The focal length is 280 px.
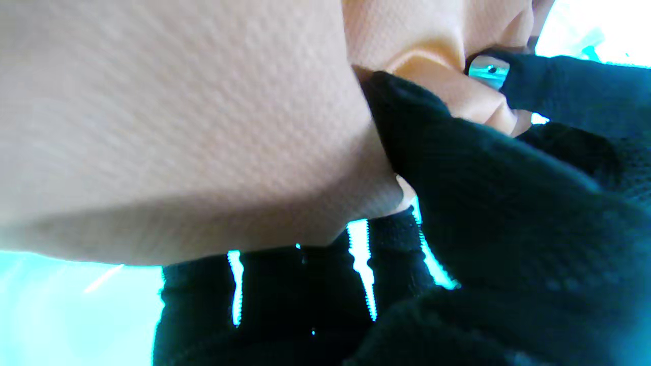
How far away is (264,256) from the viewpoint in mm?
94

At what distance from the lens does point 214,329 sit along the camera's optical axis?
84 millimetres

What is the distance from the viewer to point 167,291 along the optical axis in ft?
0.301

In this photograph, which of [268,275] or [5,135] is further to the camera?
[268,275]

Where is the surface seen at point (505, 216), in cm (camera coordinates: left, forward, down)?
(-3.5, 5.4, 0.7)

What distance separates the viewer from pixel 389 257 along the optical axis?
0.100m

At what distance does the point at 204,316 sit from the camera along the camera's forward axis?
85 mm

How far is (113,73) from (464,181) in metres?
0.074

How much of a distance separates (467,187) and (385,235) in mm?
48

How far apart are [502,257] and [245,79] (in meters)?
0.064

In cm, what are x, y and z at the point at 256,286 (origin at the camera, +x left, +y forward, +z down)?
(2.2, 8.8, 3.3)

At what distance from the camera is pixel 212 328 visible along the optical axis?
0.084 metres

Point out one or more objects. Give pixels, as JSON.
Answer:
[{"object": "shirt", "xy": [177, 127]}]

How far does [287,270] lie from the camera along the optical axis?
92 mm

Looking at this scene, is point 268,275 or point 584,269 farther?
point 268,275

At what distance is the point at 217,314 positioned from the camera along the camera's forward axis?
8.7cm

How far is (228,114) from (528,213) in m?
0.065
